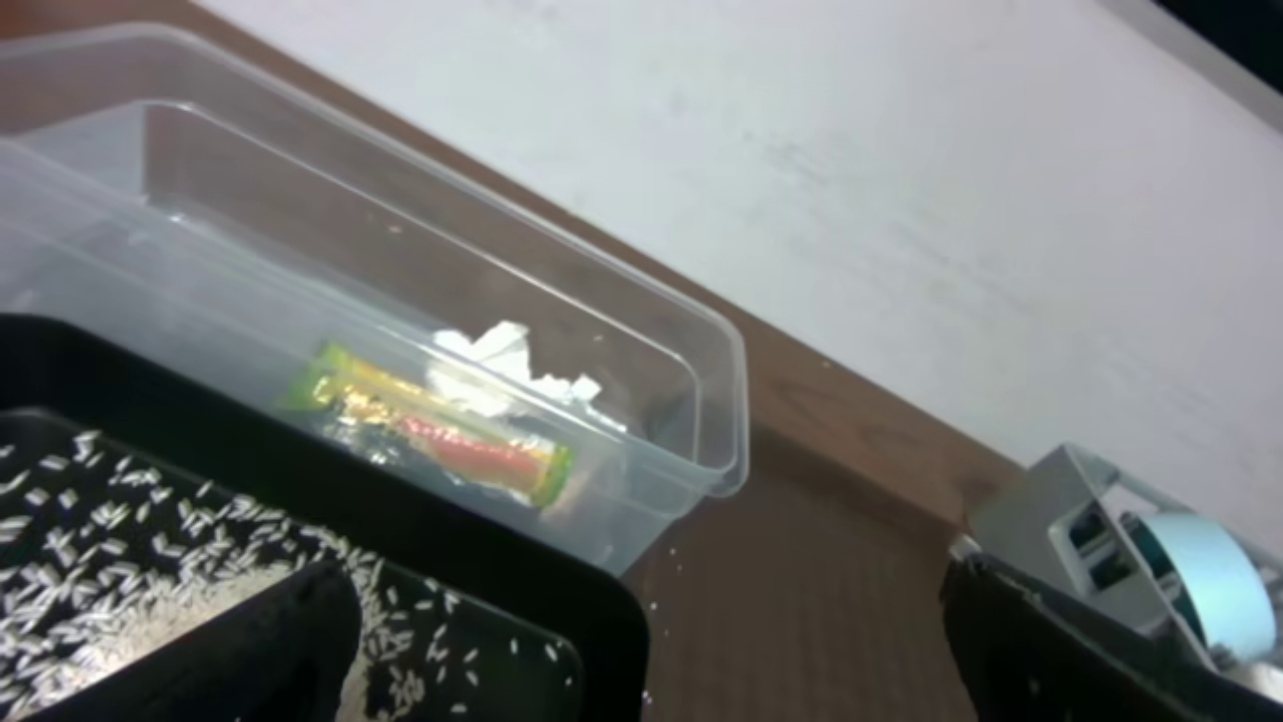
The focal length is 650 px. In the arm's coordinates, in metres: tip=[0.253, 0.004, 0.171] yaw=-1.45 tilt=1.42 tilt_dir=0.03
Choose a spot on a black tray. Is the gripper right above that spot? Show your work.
Black tray: pixel (73, 380)
Going straight down, the gripper lands: below the image
Gap right in the image ≈ -0.155 m
Gap up in the image ≈ 0.136 m
Image right, in the arm's axes = (cos(yaw), sin(yaw)) = (cos(-1.45), sin(-1.45)) = (0.121, -0.993)
Image up, in the arm's axes = (-sin(yaw), cos(yaw)) = (0.993, 0.121)
Move = gap right × image right + gap up × image up = -0.155 × (0.121, -0.993) + 0.136 × (0.993, 0.121) = (0.116, 0.170) m
New position = tip + move = (0.253, 0.004) + (0.116, 0.170) = (0.369, 0.174) m
Distance to move = √(0.116² + 0.170²) = 0.206 m
Lined up (within 0.02 m)? 0.206 ≥ 0.02, so no
